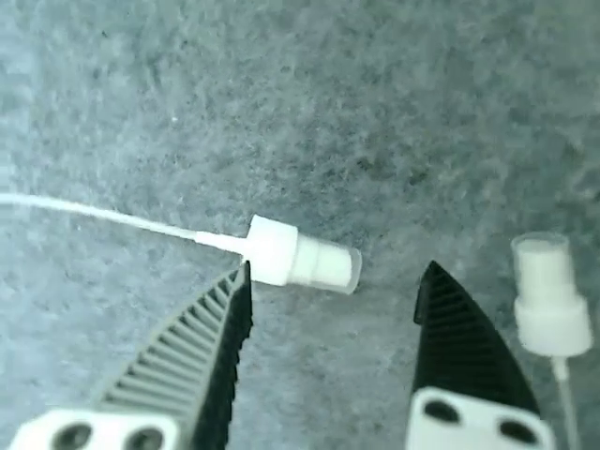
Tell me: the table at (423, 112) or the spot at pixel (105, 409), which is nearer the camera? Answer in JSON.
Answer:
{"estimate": "spot at pixel (105, 409)"}
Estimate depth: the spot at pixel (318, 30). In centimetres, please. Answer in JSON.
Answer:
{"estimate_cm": 15.9}
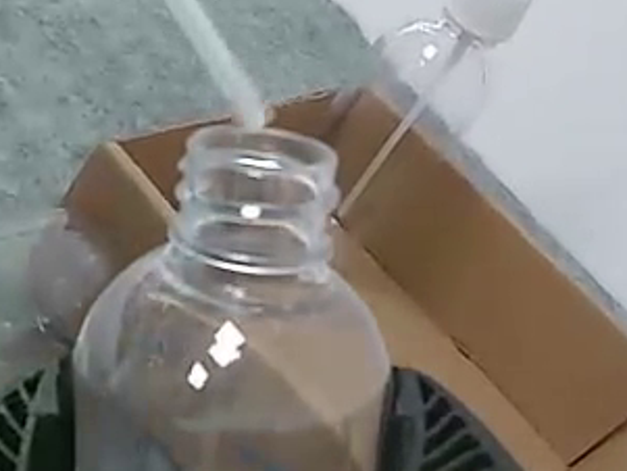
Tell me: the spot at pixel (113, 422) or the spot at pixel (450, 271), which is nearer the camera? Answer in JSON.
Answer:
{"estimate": "spot at pixel (113, 422)"}
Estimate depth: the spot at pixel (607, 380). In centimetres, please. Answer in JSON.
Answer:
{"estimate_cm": 34.2}
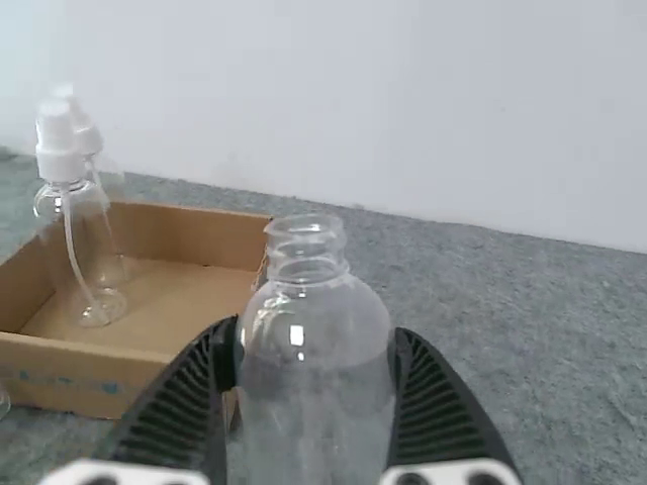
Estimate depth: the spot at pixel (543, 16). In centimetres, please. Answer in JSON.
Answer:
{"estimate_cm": 39.1}
